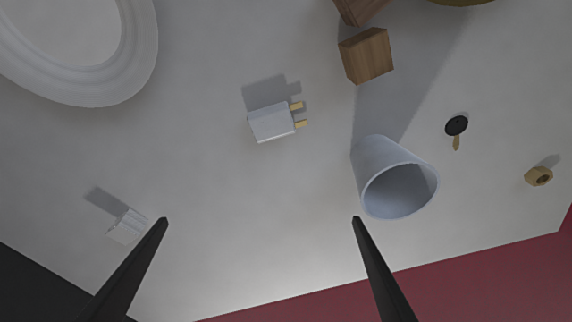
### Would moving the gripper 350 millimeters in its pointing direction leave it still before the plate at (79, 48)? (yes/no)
No

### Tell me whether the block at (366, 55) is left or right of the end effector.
Right

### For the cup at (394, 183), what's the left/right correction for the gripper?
Right: 15 centimeters

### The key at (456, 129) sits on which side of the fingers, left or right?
Right

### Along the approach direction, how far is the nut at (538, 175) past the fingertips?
18 centimeters

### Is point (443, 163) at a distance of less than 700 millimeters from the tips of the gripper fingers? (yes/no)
Yes

